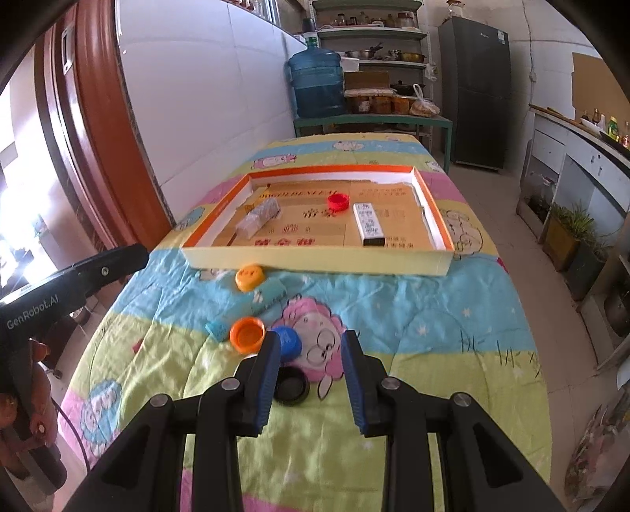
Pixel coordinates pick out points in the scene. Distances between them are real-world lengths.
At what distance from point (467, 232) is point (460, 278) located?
8.9 cm

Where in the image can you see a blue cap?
(287, 342)

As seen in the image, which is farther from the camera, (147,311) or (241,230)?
(241,230)

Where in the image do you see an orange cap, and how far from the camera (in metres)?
(247,334), 0.199 metres

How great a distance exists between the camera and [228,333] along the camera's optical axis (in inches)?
7.88

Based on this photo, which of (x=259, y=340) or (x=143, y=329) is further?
(x=143, y=329)

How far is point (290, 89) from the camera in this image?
0.960 metres

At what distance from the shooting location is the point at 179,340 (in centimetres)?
20.6

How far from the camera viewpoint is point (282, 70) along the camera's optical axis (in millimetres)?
825

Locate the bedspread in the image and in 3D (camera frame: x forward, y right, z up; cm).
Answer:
(433, 315), at (19.1, 10.6, -3.5)

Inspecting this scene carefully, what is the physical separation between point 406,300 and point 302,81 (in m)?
1.243

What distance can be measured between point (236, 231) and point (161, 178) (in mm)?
198

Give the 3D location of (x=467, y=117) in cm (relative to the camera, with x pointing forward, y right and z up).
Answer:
(142.1, 133.6, 135.2)

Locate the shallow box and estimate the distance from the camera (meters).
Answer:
(315,261), 0.236 meters

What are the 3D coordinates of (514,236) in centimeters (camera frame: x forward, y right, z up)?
(100.8, 115.3, 22.4)

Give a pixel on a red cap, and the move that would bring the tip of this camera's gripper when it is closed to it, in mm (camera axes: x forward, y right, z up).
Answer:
(338, 202), offset (206, 36, 141)

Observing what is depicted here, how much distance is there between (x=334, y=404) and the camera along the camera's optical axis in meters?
0.151

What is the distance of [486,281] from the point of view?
0.205 meters

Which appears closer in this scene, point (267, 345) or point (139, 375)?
point (267, 345)

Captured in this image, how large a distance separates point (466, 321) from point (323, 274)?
0.145m

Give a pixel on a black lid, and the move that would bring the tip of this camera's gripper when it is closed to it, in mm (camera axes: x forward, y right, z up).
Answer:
(291, 385), offset (27, -16, -41)

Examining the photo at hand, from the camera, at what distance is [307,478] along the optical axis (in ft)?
0.373

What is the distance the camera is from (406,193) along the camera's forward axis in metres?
0.340
